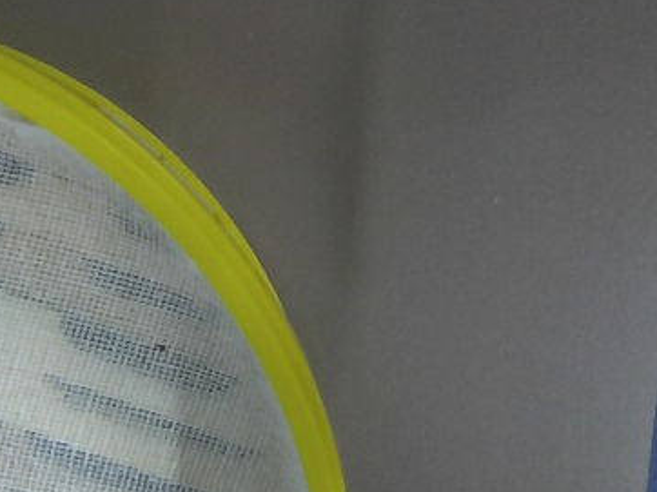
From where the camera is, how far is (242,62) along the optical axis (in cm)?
19.9

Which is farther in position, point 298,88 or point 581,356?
point 581,356

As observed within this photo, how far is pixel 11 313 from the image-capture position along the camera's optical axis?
0.177 metres

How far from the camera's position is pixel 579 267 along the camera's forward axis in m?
0.220

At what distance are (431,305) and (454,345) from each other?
0.012 meters

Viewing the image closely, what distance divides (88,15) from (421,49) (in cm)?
8.0

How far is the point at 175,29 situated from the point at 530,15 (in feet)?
0.283

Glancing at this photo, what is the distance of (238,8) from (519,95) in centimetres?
7.2

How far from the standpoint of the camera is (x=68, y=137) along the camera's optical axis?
0.140 metres

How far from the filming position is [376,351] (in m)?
0.216

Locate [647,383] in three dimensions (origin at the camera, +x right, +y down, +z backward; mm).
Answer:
(84, 36, -228)

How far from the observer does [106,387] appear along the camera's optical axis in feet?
0.600

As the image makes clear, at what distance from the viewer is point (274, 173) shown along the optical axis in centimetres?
20.5

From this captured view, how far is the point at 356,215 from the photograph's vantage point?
0.687 ft

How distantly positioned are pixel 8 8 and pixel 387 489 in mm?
153

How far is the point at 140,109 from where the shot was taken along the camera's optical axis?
19.8 cm

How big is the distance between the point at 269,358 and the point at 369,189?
0.262ft

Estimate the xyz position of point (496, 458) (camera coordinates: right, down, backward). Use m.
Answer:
(0.044, 0.056, -0.226)

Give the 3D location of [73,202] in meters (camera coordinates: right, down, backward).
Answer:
(-0.054, -0.009, -0.173)

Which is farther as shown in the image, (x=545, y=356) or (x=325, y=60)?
(x=545, y=356)
